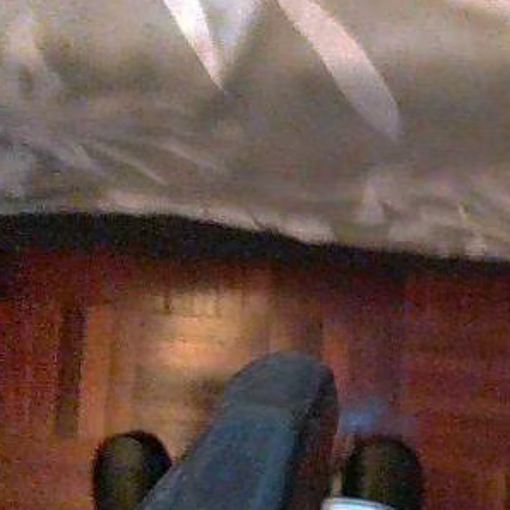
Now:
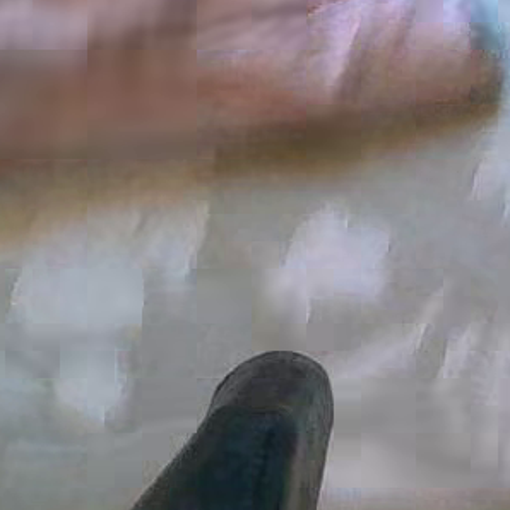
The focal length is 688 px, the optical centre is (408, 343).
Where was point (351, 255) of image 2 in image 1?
out of view
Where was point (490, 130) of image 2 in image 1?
out of view
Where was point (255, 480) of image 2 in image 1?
on the gripper
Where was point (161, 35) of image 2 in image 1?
out of view
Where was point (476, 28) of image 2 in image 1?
out of view
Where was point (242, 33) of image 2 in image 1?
out of view
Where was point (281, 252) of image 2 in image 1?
out of view
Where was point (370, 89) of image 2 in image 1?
out of view
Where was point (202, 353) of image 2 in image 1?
out of view
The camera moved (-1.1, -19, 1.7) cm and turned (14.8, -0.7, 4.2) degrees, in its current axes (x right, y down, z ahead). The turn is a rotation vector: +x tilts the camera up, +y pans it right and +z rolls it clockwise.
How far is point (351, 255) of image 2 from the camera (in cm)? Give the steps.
Same point in image 1: out of view, so can't triangulate
Depth by eye ≈ 28.1 cm
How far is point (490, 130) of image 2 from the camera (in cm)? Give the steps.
Same point in image 1: out of view, so can't triangulate
Depth by eye ≈ 29.9 cm
